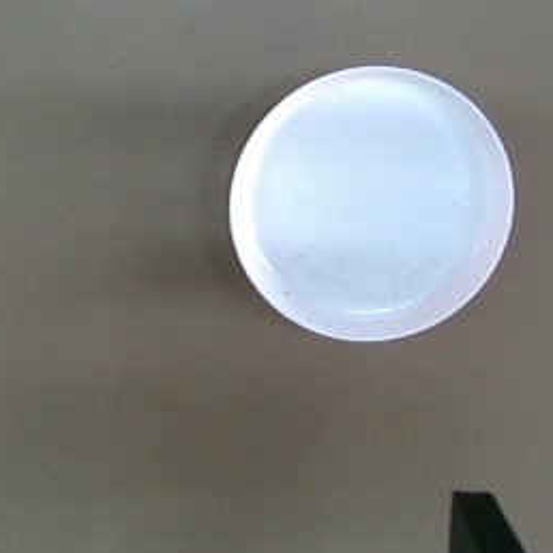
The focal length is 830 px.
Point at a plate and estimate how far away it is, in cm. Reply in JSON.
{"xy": [371, 189], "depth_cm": 55.1}
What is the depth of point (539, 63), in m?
0.535
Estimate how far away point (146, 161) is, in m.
0.544
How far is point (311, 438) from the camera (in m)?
0.595
